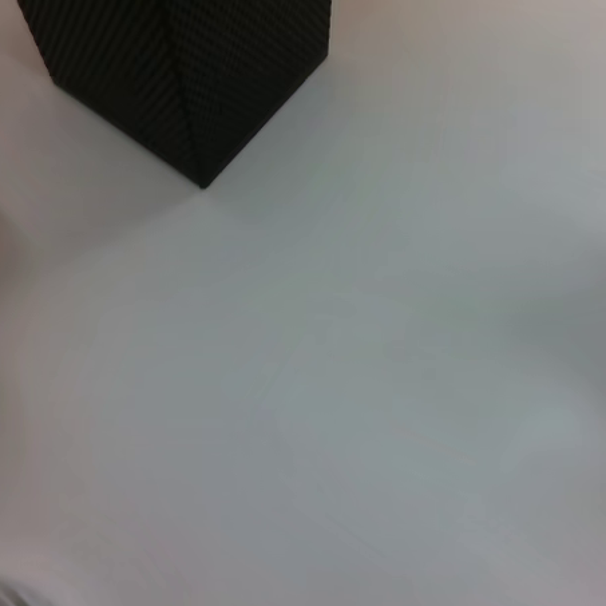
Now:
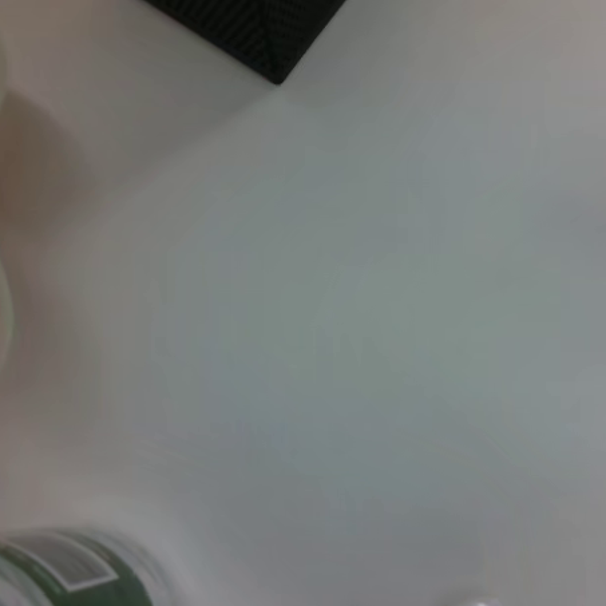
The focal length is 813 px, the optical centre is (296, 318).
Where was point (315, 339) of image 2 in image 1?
[223, 411]
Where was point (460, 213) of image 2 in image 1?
[356, 307]
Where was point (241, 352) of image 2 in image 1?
[155, 421]
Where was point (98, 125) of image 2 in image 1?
[40, 212]
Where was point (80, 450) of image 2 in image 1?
out of view
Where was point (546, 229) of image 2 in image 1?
[428, 324]
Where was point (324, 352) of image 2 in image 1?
[230, 423]
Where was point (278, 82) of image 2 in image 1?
[204, 186]
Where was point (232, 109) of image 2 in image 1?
[161, 206]
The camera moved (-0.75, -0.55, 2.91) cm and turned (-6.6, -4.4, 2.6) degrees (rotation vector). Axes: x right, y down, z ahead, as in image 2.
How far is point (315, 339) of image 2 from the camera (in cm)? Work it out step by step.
Same point in image 1: (223, 411)
Lens distortion: small
Without the rotation = (223, 411) rotated by (6.6, 4.4, -2.6) degrees = (288, 319)
Disparity in x = 288 - 315 = -27 px
Pixels from centre = 288 - 296 = -8 px
Depth = (focal length * move right - pixels from centre * move ahead) / disparity = (813 * (-0.75) - (-8) * 2.91) / (-27) = (-609.75 - (-23.28)) / (-27) = -586.47 / (-27) = 21.7 cm
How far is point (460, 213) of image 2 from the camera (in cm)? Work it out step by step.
Same point in image 1: (356, 307)
Lens distortion: small
Without the rotation = (356, 307) rotated by (6.6, 4.4, -2.6) degrees = (417, 208)
Disparity in x = 417 - 460 = -43 px
Pixels from centre = 417 - 296 = 121 px
Depth = (focal length * move right - pixels from centre * move ahead) / disparity = (813 * (-0.75) - 121 * 2.91) / (-43) = (-609.75 - 352.11) / (-43) = -961.86 / (-43) = 22.4 cm
